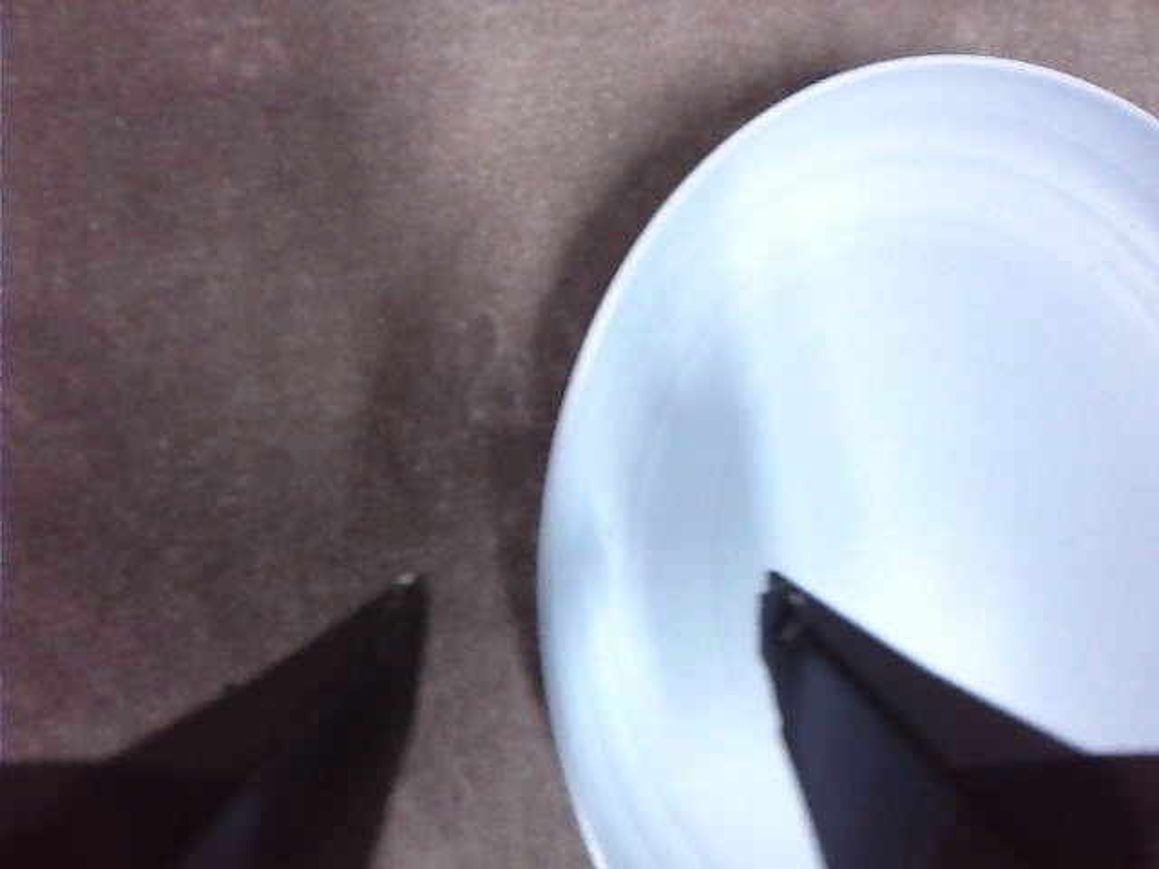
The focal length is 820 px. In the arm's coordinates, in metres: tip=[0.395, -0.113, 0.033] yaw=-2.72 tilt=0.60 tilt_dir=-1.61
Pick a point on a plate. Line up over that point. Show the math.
Plate: pixel (866, 375)
Where the gripper would land: (571, 599)
Offset right in the picture: about 0.068 m
Offset up in the picture: about 0.046 m
Picture right, in the arm's axes = (cos(yaw), sin(yaw)) = (cos(-2.72), sin(-2.72)) = (-0.912, -0.409)
Picture up, in the arm's axes = (-sin(yaw), cos(yaw)) = (0.409, -0.912)
Move = offset right * picture right + offset up * picture up = 0.068 * (-0.912, -0.409) + 0.046 * (0.409, -0.912) = (-0.043, -0.070) m
Goal = tip + move = (0.395, -0.113) + (-0.043, -0.070) = (0.352, -0.183) m
Length of the move = sqrt((-0.043)^2 + (-0.070)^2) = 0.082 m
Already lined up (within 0.02 m)? 0.082 >= 0.02, so no
